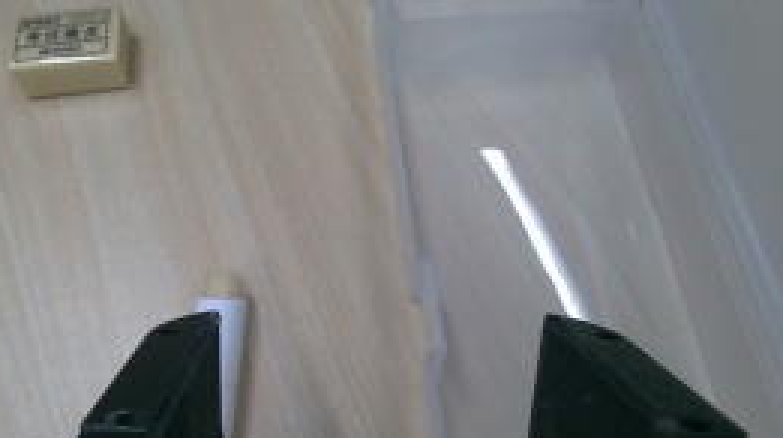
Q1. What's the minimum gripper opening that fits around the eraser seen at (70, 61)?
A1. about 23 mm

Q2. Longest side of the eraser seen at (70, 61) — how long?
A2. about 34 mm

